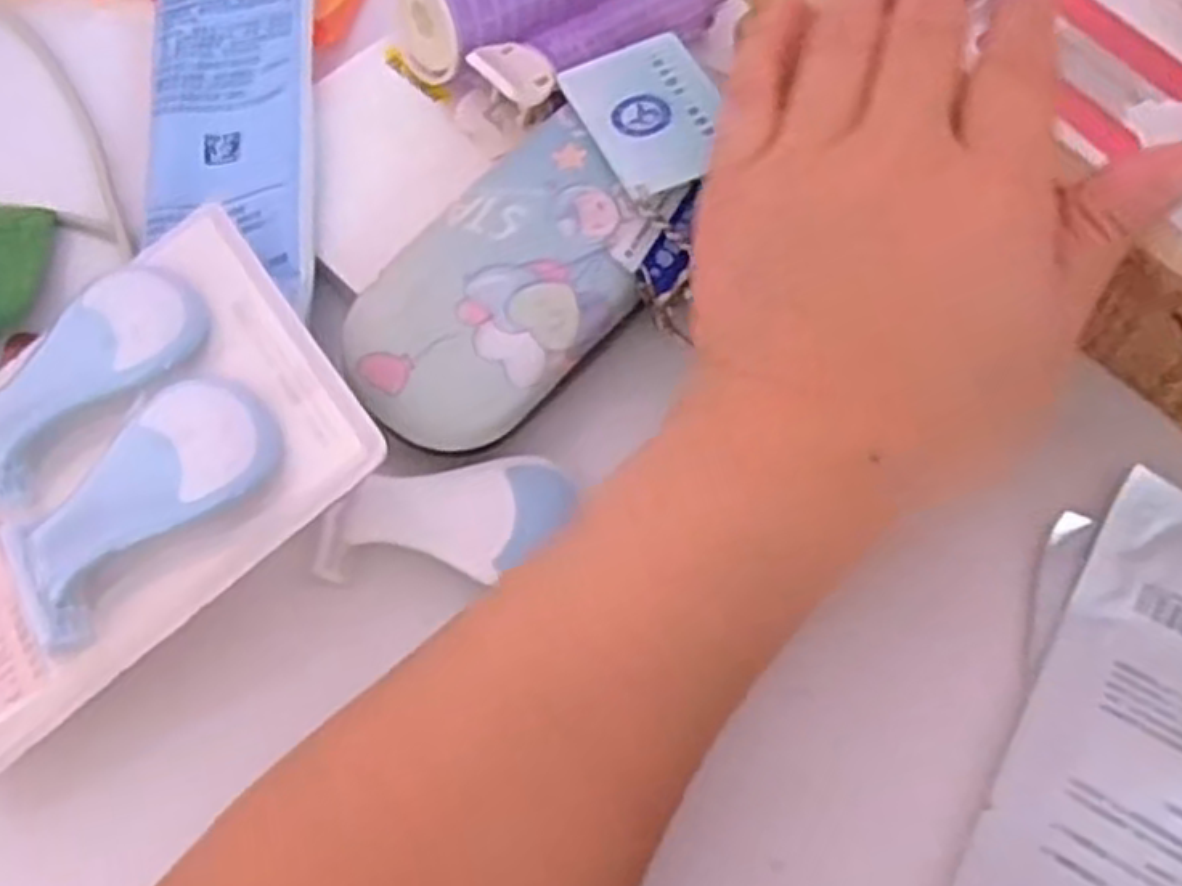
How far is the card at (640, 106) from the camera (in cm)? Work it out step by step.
Endpoints: (622, 48), (680, 187)
Real size ≈ 4.5 cm
Apparent size = √((680 − 622)² + (187 − 48)²) = 151 px
Focal length ≈ 1090 px
Depth = focal length × real size / apparent size = 1090 × 4.5 / 151 = 32.5 cm
